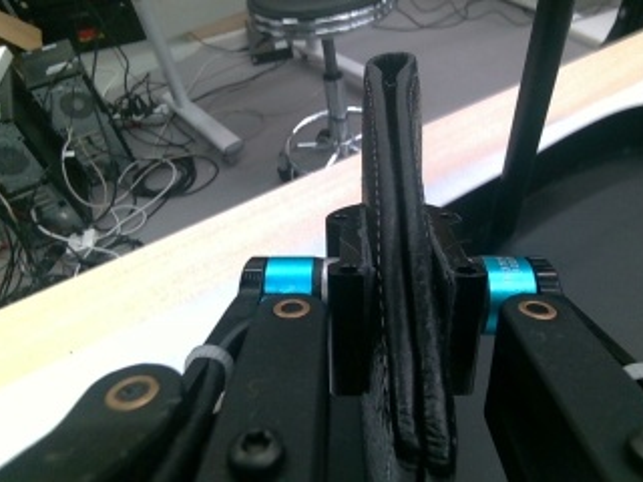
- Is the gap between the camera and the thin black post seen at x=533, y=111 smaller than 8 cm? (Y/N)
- N
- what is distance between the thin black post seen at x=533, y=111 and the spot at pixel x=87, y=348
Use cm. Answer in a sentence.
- A string stretched from the thin black post seen at x=533, y=111 to the spot at pixel x=87, y=348 would measure 21 cm.
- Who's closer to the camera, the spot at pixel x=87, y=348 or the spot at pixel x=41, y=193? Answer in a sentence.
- Between the spot at pixel x=87, y=348 and the spot at pixel x=41, y=193, the one more in the foreground is the spot at pixel x=87, y=348.
